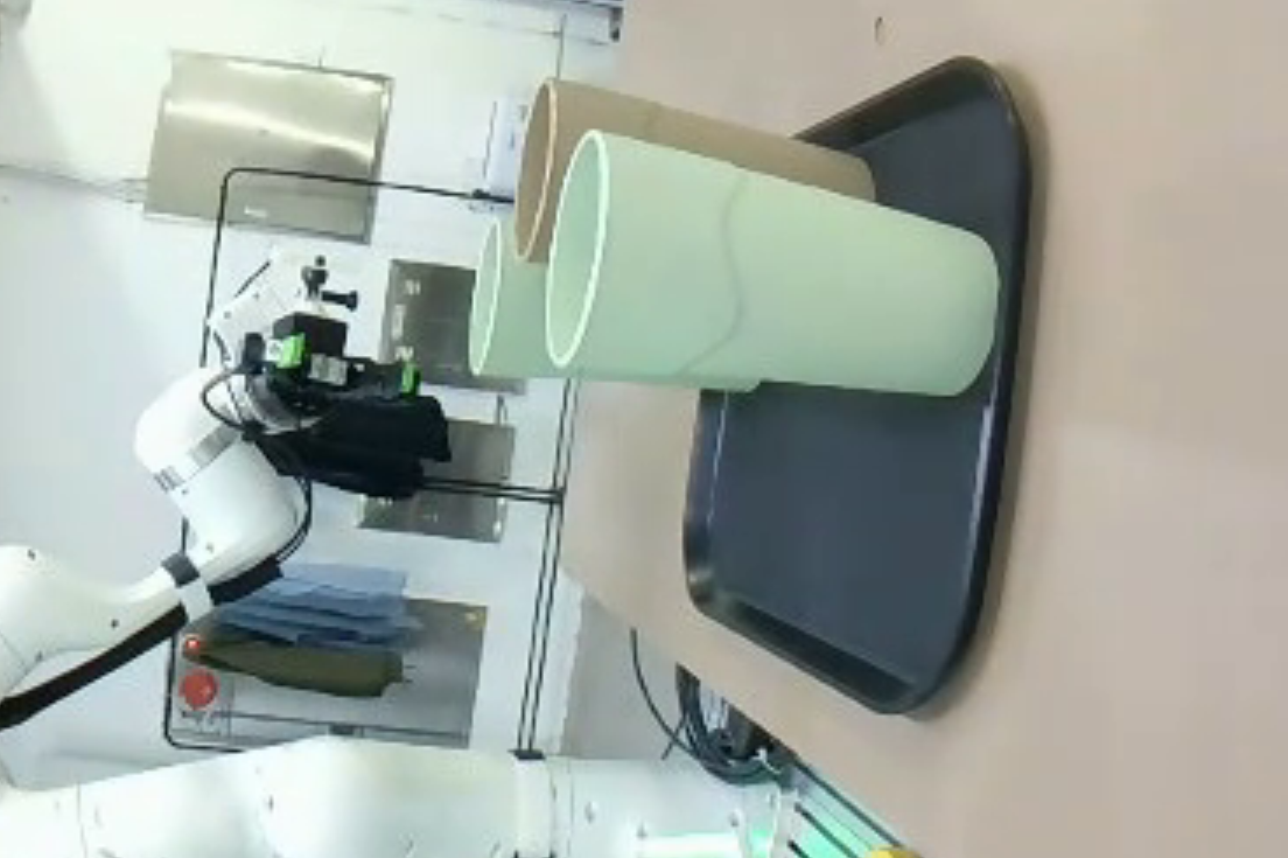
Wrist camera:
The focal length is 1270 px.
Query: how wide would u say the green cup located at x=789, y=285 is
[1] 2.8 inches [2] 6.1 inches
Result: [1]
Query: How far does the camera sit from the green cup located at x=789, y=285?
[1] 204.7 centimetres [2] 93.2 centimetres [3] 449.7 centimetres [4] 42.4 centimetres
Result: [4]
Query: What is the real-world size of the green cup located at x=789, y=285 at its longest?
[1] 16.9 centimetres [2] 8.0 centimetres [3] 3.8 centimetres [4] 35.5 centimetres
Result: [1]
